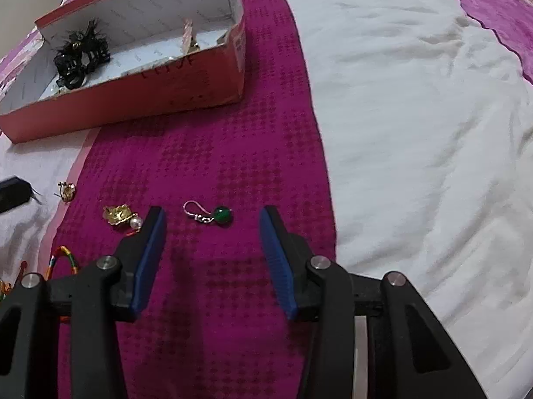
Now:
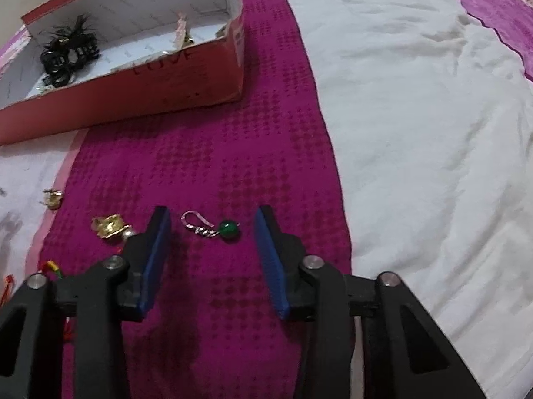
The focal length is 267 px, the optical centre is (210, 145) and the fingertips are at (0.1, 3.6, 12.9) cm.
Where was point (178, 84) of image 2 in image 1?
[182, 87]
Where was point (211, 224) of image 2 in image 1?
[208, 212]
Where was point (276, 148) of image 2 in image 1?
[271, 145]
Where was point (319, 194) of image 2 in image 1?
[308, 187]
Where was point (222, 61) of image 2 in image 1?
[223, 66]
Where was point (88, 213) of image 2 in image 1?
[99, 203]
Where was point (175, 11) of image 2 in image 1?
[182, 17]
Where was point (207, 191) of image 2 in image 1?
[206, 183]
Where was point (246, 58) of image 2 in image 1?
[247, 63]
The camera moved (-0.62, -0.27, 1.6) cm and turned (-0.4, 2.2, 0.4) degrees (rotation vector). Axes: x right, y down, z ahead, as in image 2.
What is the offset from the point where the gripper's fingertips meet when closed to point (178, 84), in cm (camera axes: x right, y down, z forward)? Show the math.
Same point in image 1: (182, 87)
Lens distortion: small
With the camera's turn undone = (182, 87) rotated by (0.4, -2.2, -0.4) degrees = (171, 85)
Disparity in x = 171 - 178 = -7 px, too small to triangulate
Depth by eye: about 17.2 cm
Right of the camera: about -2.2 cm
Down from the camera: about -4.0 cm
From the fingertips = (right, down, depth) - fingertips = (-2.2, -4.0, 17.2) - (0.1, 3.6, 12.9) = (-2.3, -7.6, 4.3) cm
Between the fingers? no
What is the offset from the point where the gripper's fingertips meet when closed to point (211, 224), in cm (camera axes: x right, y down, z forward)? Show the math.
Same point in image 1: (208, 212)
Lens distortion: too large to triangulate
Depth by eye: about 12.7 cm
Right of the camera: about 0.0 cm
Down from the camera: about 3.9 cm
From the fingertips = (right, down, depth) - fingertips = (0.0, 3.9, 12.7) - (0.1, 3.6, 12.9) = (-0.1, 0.3, -0.2) cm
Between the fingers? yes
